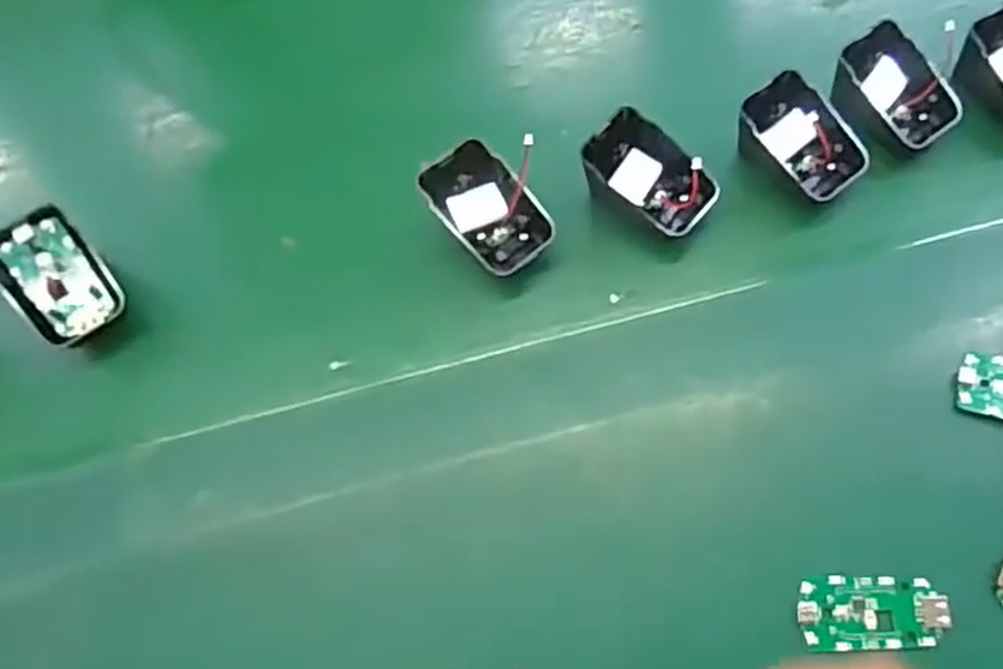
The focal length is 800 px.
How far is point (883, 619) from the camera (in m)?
0.347
